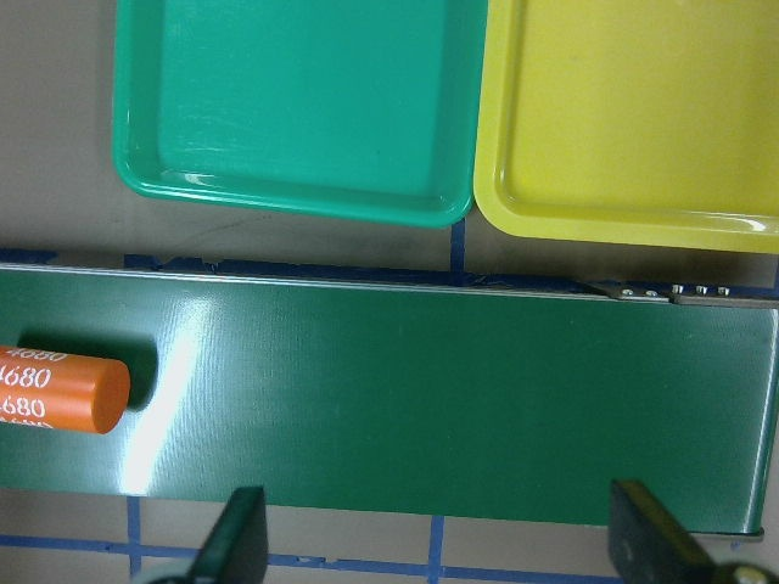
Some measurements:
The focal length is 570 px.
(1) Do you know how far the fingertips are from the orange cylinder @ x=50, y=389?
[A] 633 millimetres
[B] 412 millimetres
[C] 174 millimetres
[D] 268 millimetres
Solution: [D]
